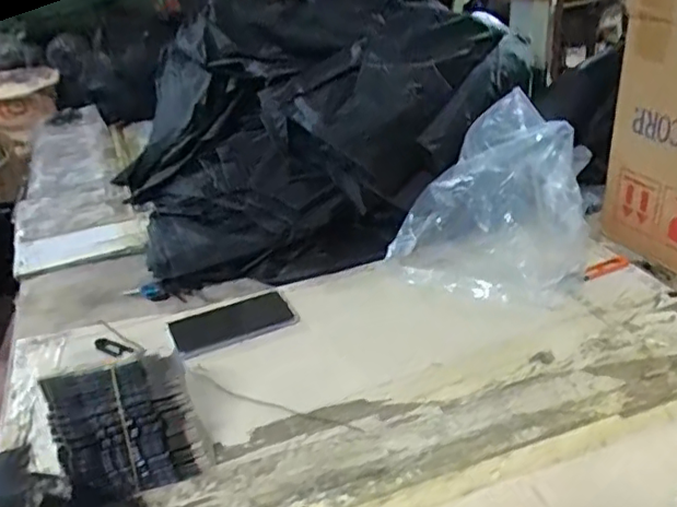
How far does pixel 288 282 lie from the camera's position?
86.3 centimetres

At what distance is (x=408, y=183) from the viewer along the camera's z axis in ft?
3.054

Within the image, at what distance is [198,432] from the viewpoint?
1.918ft

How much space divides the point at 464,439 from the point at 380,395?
0.101m

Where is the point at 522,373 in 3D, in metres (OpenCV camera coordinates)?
(0.193, 0.126, 0.663)

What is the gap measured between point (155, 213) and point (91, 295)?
20.2 centimetres

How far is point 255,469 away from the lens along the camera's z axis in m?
0.583

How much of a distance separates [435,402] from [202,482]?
24.1cm

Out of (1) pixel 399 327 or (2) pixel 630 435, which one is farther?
(1) pixel 399 327

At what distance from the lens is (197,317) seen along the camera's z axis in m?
0.803

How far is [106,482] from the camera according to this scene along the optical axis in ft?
1.814

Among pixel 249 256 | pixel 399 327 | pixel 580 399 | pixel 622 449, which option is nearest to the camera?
pixel 622 449

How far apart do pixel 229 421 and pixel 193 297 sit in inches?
10.79

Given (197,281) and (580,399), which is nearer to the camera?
(580,399)

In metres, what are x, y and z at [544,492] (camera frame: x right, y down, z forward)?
(0.175, 0.204, 0.537)

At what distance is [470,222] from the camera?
0.836 meters

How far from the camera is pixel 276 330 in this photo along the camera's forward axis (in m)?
0.776

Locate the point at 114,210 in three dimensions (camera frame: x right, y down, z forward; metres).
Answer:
(-0.417, -0.080, 1.146)

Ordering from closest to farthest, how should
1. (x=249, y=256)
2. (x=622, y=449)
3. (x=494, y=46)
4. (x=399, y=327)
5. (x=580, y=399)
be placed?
(x=622, y=449) → (x=580, y=399) → (x=399, y=327) → (x=249, y=256) → (x=494, y=46)

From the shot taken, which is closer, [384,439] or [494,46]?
[384,439]

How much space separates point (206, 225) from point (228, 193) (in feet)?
0.196

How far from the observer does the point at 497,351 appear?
2.272ft

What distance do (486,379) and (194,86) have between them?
755 millimetres
